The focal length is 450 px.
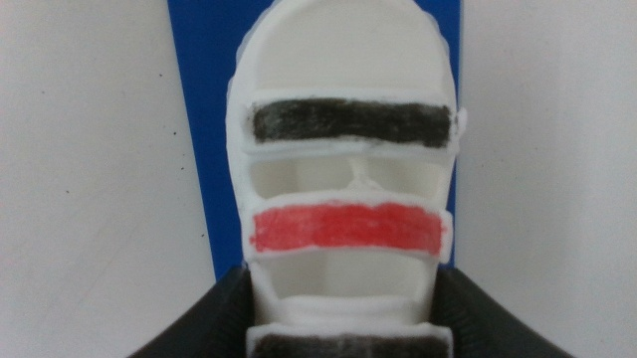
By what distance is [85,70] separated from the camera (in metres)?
0.169

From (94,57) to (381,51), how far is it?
12.1 centimetres

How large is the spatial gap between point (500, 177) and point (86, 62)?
0.168 meters

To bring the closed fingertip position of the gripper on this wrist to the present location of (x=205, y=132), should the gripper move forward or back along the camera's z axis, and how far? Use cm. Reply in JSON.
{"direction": "forward", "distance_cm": 5.5}

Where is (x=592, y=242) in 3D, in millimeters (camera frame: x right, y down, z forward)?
(121, 26, 195)

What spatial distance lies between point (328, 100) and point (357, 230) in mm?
27

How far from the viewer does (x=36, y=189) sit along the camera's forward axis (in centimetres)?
17.7

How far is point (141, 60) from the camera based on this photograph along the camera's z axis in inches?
6.65

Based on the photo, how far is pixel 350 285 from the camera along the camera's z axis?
9.2 centimetres

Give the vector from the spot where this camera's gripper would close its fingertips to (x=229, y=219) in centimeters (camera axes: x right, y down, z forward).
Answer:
(-4.1, -1.7, 6.5)

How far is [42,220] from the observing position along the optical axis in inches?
7.07

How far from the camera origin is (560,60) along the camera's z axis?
17.3 centimetres

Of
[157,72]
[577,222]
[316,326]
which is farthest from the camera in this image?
[577,222]

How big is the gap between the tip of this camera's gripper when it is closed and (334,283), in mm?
28

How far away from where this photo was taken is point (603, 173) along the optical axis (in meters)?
0.186

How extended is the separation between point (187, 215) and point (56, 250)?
0.054 meters

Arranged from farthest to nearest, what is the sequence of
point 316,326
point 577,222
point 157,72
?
point 577,222 → point 157,72 → point 316,326

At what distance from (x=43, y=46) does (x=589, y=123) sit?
212mm

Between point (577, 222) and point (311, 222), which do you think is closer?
point (311, 222)

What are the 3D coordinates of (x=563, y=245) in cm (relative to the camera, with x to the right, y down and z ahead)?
(10.9, 2.8, 19.5)

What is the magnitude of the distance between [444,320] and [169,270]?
12.7cm

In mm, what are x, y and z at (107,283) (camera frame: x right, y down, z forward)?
(-85, 43, 188)

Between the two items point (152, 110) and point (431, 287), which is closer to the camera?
point (431, 287)

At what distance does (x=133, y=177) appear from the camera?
18.0 centimetres

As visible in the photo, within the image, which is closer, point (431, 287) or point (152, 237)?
point (431, 287)

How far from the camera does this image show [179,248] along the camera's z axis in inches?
7.47

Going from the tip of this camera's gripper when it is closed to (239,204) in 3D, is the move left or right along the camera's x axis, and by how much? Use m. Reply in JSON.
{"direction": "left", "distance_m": 0.024}
